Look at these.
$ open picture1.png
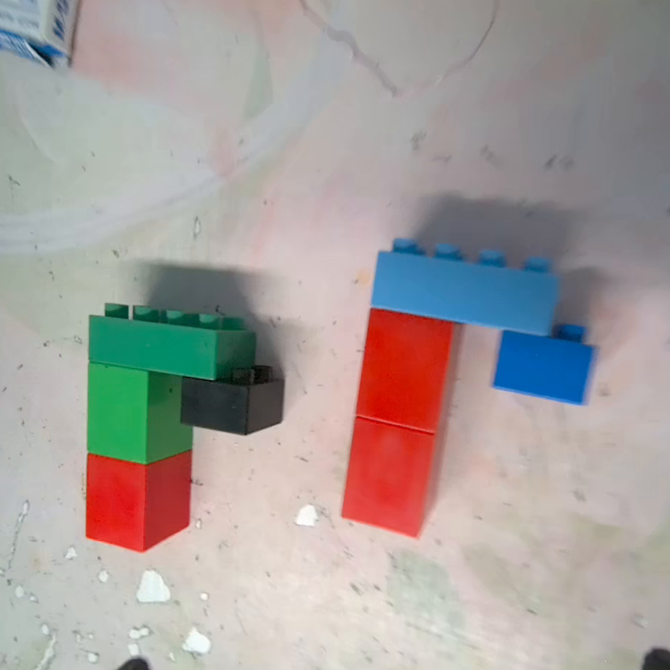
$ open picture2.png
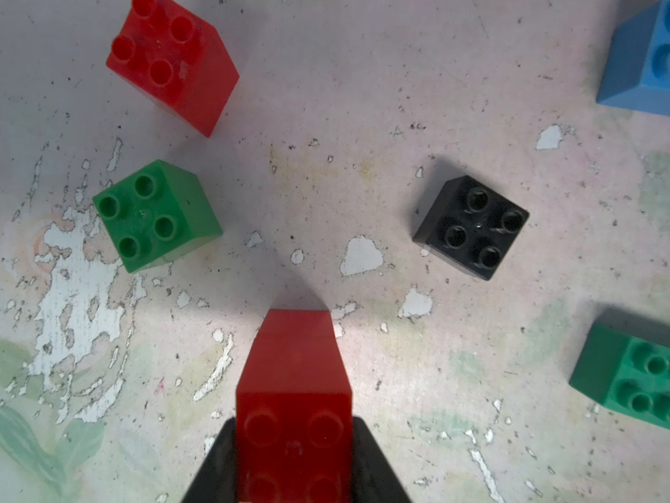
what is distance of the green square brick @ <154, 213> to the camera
4.7 inches
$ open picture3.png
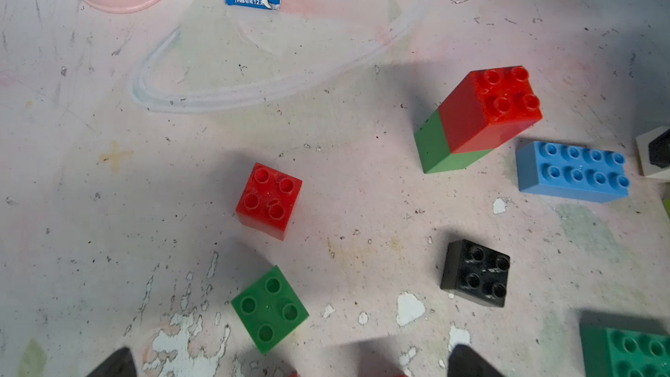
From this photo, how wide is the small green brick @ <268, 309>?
1.2 inches
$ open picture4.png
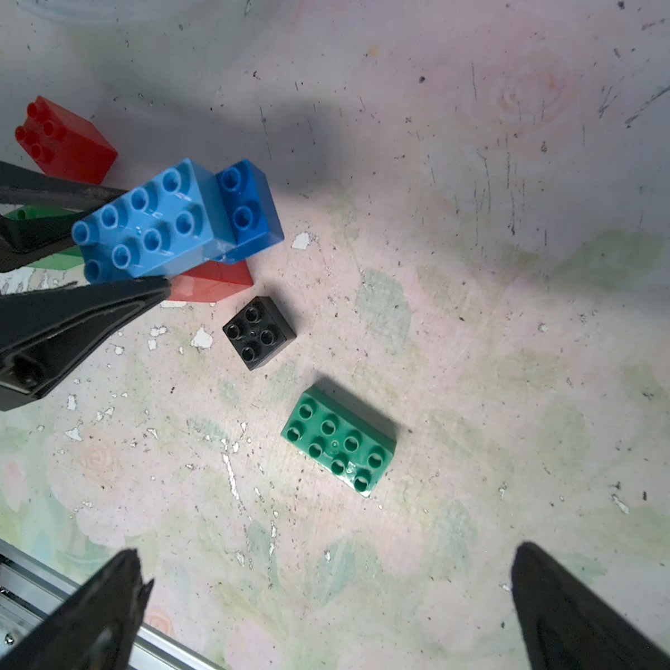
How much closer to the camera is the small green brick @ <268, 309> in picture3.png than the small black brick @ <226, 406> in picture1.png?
1.3 inches
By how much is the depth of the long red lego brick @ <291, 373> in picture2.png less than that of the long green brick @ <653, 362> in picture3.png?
3.8 inches
